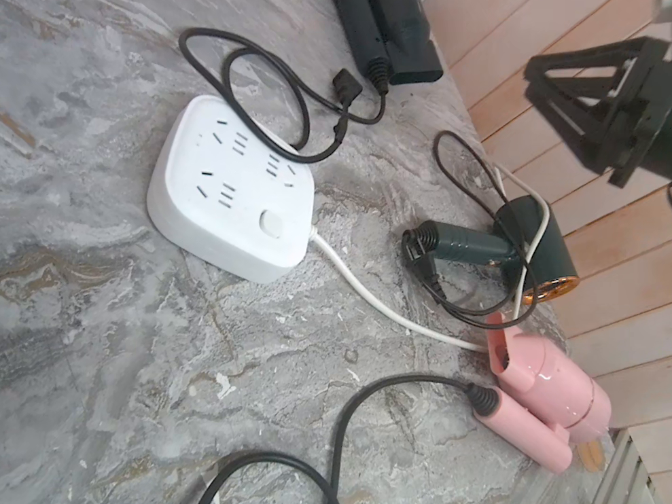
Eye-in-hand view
lens-to-white power strip at 232,198 distance (millimetres)	268
the white power strip at 232,198 aperture needed (millimetres)	97
